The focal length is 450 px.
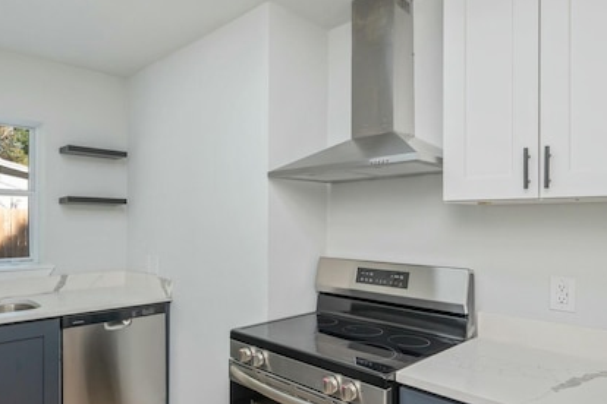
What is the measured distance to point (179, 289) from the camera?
2733mm

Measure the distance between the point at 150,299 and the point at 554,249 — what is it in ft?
7.04

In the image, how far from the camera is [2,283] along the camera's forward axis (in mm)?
2617

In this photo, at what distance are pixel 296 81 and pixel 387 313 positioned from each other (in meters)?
1.28

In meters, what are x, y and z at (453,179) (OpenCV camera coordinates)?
(0.56, -0.08, 1.79)

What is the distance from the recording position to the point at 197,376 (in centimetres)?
256

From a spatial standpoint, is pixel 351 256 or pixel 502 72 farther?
pixel 351 256

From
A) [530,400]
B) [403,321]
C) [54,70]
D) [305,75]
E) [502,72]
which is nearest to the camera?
[530,400]

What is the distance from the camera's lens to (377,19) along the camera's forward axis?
2159mm

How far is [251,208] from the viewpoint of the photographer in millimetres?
2320

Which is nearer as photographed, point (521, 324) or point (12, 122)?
point (521, 324)

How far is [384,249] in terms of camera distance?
2.33m

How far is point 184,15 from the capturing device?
2429 mm

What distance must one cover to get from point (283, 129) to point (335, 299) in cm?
92

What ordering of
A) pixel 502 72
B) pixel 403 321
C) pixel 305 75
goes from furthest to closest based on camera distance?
pixel 305 75
pixel 403 321
pixel 502 72

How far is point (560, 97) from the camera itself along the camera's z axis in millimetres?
1579

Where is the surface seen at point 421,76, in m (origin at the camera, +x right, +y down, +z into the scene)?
(0.55, -0.59, 2.29)

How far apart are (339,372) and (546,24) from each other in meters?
1.34

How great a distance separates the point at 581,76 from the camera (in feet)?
5.08

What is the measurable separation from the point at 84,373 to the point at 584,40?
267 cm

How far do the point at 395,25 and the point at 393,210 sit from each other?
844mm

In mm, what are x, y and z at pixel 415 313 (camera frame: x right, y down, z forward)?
(493, 507, 2062)

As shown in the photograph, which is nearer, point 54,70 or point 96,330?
point 96,330
